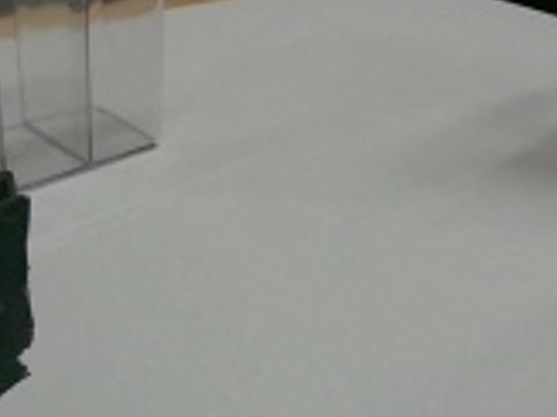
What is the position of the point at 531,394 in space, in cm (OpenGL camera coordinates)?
(8.4, -6.1, -24.3)

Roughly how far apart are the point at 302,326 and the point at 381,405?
0.043 meters

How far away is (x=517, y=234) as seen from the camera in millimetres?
329

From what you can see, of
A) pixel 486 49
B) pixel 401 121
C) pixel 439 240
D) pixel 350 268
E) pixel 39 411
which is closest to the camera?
pixel 39 411

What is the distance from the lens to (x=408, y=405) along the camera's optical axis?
9.23 inches

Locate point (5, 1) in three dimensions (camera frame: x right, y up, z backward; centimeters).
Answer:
(-10.1, 7.7, -27.8)

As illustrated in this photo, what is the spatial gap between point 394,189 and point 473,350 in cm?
11.3

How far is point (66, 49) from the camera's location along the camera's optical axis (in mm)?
307

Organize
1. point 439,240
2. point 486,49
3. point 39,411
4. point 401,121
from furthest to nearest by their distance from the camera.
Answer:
point 486,49, point 401,121, point 439,240, point 39,411

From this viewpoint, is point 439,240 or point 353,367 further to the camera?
point 439,240

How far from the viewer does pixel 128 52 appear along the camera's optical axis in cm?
33.1

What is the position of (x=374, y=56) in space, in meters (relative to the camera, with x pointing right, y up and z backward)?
(0.068, 0.107, -0.517)

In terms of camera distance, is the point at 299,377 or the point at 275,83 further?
the point at 275,83

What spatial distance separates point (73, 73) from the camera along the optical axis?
0.315 m

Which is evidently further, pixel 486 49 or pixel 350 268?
pixel 486 49

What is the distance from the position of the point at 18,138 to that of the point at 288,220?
11.7cm

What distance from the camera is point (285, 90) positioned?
449 millimetres

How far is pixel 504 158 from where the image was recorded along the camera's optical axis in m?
0.395

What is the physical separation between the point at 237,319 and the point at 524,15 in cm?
50.3

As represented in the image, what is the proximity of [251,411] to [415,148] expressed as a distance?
0.687 ft

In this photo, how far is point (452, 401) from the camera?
0.238m

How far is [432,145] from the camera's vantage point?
1.315 feet

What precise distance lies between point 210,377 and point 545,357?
4.64 inches
